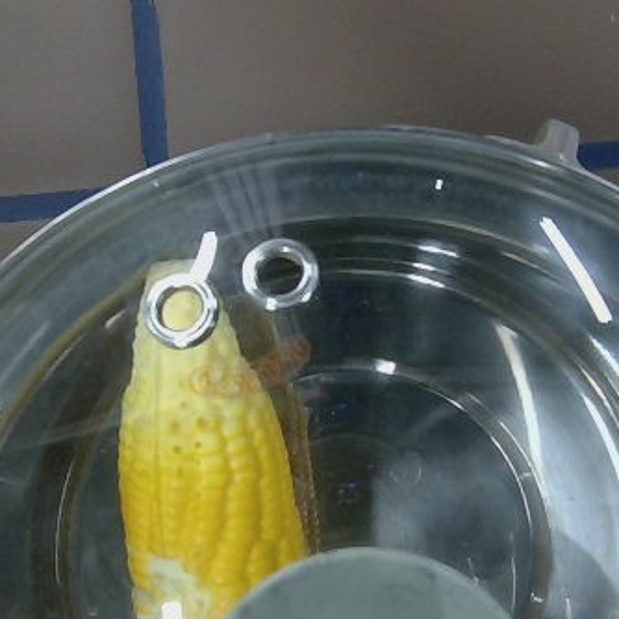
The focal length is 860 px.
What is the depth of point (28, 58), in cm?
32.2
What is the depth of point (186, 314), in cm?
20.0
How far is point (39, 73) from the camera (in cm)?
32.2
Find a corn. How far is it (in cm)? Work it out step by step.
Position in the image: (206, 490)
Endpoints: (123, 507), (292, 488)
Apparent span = √((292 − 123)² + (507 − 488)²) = 170 px
Physical span ≈ 4.2 cm
Depth = focal length × physical span ÷ apparent span = 860 × 4.2 ÷ 170 = 21.2 cm
